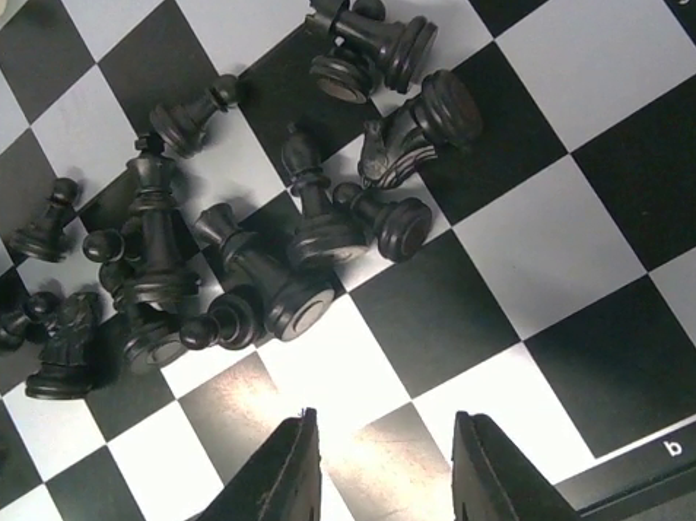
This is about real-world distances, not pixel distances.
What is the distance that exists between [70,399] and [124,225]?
5.2cm

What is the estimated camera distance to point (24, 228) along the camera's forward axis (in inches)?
6.56

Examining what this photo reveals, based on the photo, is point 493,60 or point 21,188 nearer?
point 493,60

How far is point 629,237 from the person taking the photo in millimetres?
123

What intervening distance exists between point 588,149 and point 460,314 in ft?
0.16

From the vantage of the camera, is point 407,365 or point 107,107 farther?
point 107,107

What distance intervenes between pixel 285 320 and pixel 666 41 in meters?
0.10

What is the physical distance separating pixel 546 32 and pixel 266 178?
0.08 metres

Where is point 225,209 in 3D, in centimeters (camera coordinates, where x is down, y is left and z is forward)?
(-1.3, 3.2, 14.9)

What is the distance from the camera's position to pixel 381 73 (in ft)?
0.42

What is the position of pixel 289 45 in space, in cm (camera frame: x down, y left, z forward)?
(-5.5, 1.5, 14.6)

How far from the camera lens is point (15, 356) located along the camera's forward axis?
19.0 centimetres

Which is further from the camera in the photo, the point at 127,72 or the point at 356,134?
the point at 127,72

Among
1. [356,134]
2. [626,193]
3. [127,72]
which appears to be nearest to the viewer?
[626,193]

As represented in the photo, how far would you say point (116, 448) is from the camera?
17.8cm

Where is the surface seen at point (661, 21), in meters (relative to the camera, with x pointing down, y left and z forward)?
(-0.051, -0.067, 0.117)

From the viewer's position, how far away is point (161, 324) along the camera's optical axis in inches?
5.90

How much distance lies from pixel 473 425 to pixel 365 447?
0.07 metres

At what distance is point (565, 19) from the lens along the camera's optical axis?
0.12 meters

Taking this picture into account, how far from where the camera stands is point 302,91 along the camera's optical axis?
0.15 meters

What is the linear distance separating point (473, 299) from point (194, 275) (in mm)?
73

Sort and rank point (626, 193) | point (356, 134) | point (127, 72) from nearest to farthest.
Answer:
1. point (626, 193)
2. point (356, 134)
3. point (127, 72)

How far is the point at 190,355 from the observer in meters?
0.17
